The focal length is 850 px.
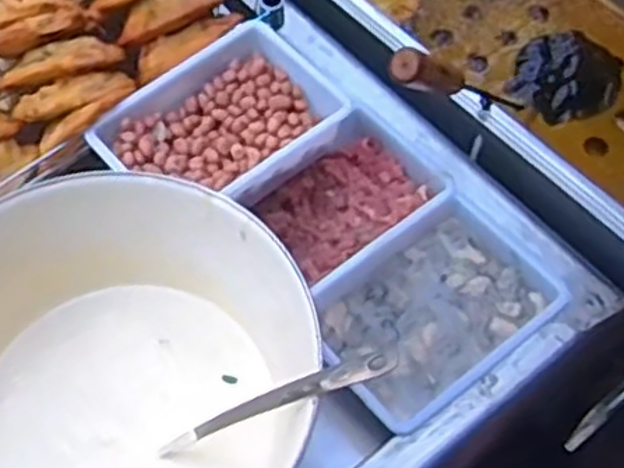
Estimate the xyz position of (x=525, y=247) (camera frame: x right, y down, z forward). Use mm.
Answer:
(165, 11, 664)

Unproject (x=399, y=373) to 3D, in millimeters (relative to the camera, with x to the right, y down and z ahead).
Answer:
(64, 102, 624)

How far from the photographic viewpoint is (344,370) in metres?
0.493

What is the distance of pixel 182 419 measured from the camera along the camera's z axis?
0.608 metres

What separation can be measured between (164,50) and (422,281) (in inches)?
11.37

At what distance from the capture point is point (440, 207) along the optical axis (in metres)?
0.686

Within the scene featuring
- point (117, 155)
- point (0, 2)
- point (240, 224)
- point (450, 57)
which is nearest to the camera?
point (240, 224)

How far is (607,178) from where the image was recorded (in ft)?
2.750

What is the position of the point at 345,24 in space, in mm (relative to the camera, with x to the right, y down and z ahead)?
(32, -201, 815)

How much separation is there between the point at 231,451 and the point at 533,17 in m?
0.584

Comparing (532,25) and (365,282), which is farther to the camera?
(532,25)

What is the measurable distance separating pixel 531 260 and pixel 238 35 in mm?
296

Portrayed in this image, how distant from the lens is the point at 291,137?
67.4 cm

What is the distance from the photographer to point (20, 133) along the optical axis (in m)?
0.678

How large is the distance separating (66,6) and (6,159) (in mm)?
149

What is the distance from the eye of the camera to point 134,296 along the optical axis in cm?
63.9

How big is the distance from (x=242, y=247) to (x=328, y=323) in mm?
110

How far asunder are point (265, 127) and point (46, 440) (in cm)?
28.9

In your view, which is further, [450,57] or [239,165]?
[450,57]

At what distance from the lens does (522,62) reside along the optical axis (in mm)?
866

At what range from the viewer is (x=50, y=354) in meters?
0.618

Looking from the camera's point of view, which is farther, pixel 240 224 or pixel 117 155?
pixel 117 155

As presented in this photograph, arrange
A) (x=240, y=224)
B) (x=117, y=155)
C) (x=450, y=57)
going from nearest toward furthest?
(x=240, y=224) → (x=117, y=155) → (x=450, y=57)
